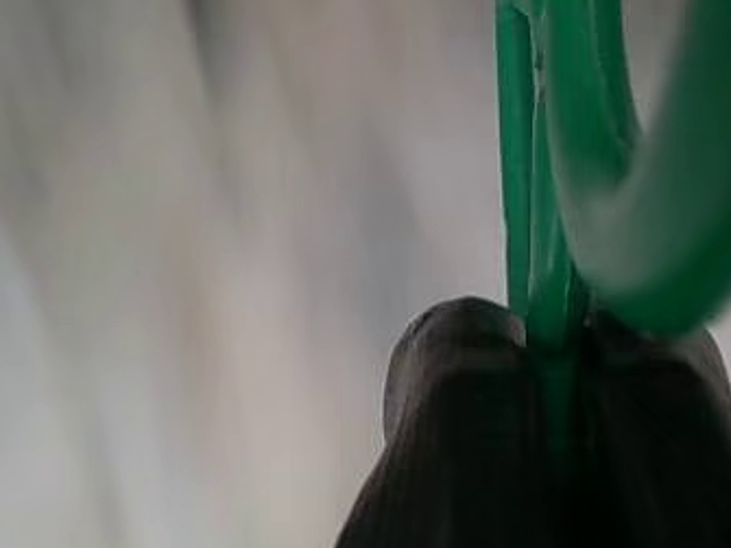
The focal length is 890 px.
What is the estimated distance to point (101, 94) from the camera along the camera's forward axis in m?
0.86

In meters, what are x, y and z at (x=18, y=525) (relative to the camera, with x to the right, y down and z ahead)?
(-0.299, 0.219, 0.820)

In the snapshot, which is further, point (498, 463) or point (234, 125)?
point (234, 125)

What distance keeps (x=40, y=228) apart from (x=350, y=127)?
0.997 ft

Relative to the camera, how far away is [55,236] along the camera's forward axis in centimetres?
85.3

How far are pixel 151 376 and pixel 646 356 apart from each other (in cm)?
75.4

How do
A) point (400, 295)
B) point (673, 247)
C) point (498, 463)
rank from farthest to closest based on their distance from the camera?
point (400, 295)
point (673, 247)
point (498, 463)

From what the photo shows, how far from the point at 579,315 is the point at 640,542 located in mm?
32

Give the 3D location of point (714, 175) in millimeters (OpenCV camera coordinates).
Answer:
(35, -10, 86)

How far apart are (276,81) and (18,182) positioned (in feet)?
0.86

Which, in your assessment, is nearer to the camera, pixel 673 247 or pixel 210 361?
pixel 673 247

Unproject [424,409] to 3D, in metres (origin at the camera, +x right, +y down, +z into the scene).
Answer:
(0.005, 0.011, 0.073)

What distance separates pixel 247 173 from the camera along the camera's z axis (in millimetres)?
805

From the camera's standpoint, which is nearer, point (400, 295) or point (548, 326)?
point (548, 326)

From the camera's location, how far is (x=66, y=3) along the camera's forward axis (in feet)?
2.95

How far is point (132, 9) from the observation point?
873 millimetres

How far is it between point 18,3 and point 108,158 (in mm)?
199

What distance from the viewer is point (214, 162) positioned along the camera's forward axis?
817mm

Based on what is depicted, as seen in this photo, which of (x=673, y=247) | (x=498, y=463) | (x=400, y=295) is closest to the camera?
(x=498, y=463)

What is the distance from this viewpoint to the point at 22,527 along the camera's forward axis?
81.8cm

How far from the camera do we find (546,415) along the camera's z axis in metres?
0.08

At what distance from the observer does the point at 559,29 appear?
95 mm
